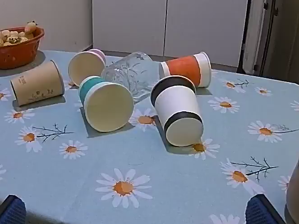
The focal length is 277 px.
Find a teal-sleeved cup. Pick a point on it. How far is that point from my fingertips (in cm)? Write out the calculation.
Where the fingertips would meet: at (135, 199), depth ~ 12.9 cm
Teal-sleeved cup: at (105, 105), depth ~ 39.9 cm
Forward = object depth - fingertip depth = 39.9 - 12.9 = 27.0 cm
Right of the fingertips ~ -4.2 cm
Down from the fingertips ~ -6.1 cm
Distance = sqrt(forward**2 + right**2 + down**2) = sqrt(27.0**2 + (-4.2)**2 + (-6.1)**2) = 28.0 cm
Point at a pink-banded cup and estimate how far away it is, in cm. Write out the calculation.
Position in the image: (85, 68)
Opposite edges: (68, 73), (105, 57)
Span in the image = sqrt((105 - 68)**2 + (73 - 57)**2) = 40 px
Actual span ~ 7.9 cm
Depth = focal length * actual span / span in the image = 277 * 7.9 / 40 = 54.7 cm
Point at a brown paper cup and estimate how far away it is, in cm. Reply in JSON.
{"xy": [38, 90], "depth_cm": 46.6}
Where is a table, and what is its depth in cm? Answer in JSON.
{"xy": [55, 206], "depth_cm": 29.1}
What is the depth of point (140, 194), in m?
0.312
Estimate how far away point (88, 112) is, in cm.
39.3
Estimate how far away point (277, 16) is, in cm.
106.9
